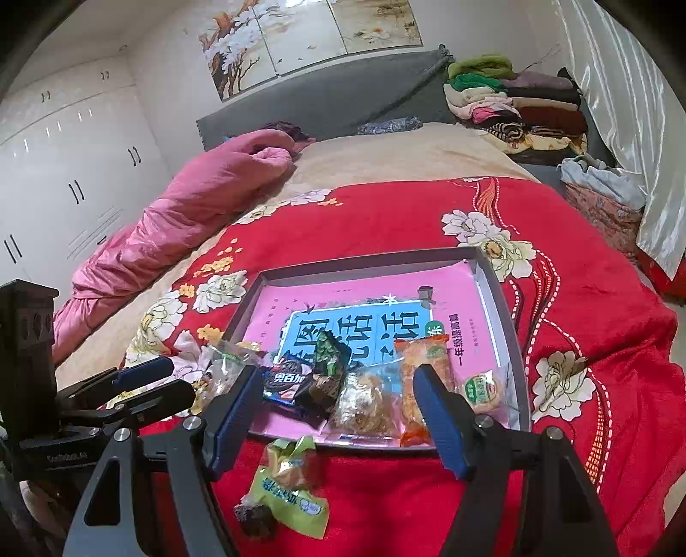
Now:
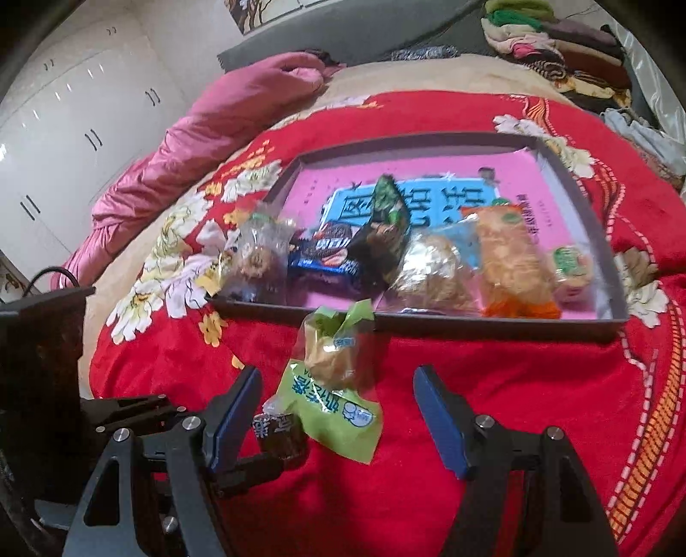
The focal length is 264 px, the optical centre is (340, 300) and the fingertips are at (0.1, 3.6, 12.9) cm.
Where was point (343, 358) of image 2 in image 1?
[296, 472]
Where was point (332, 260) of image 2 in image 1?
[287, 394]
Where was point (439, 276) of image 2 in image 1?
[365, 415]
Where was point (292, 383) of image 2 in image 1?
[261, 483]
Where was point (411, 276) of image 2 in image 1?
[344, 413]
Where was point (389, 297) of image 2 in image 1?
[330, 424]
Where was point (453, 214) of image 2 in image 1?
[389, 343]
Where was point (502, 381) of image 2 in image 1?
[417, 485]
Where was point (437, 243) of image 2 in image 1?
[368, 382]
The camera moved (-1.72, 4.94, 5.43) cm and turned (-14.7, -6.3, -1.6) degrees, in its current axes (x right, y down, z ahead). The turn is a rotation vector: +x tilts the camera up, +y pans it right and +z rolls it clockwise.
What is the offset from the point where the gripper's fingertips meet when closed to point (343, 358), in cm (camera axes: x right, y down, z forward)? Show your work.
In image 1: (296, 472)
Lens distortion: too large to triangulate
Depth ≈ 13.4 cm
Right of the camera = (x - centre x) * depth / focal length = (343 - 340) * 13.4 / 264 = 0.2 cm
Down from the camera = (y - centre y) * depth / focal length = (358 - 300) * 13.4 / 264 = 2.9 cm
Offset = (right, down, depth) - fingertips = (0.2, 2.9, 13.4) - (0.1, 3.6, 12.9) = (0.1, -0.7, 0.5) cm
If I closed now, would that point be between the fingertips? maybe
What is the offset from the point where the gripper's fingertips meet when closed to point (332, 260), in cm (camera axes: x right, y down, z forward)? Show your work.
In image 1: (287, 394)
Lens distortion: too large to triangulate
Depth ≈ 17.6 cm
Right of the camera = (x - centre x) * depth / focal length = (332 - 340) * 17.6 / 264 = -0.5 cm
Down from the camera = (y - centre y) * depth / focal length = (260 - 300) * 17.6 / 264 = -2.7 cm
Offset = (right, down, depth) - fingertips = (-0.5, -2.7, 17.6) - (0.1, 3.6, 12.9) = (-0.6, -6.3, 4.7) cm
If I closed now, would that point be between the fingertips? no
